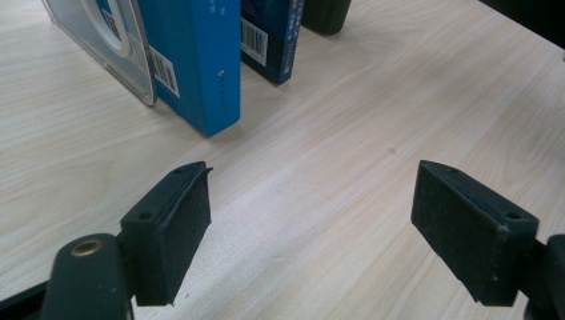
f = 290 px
How far away does the surface at (424, 279) sit from the point where this was shot? Use meters.
Approx. 0.170 metres

Does the surface at (121, 202) sit beyond the 0.38 metres mark from the camera? Yes or no?
No

Which of the surface at (437, 98) and the surface at (267, 295) is the camera farther from?
The surface at (437, 98)

Distance from the surface at (121, 202) to the surface at (267, 295)? Use meters.
Approx. 0.094 metres

Depth ordering question: the surface at (69, 60) in front of the surface at (143, 294) relative to the camera? Yes or no?
No

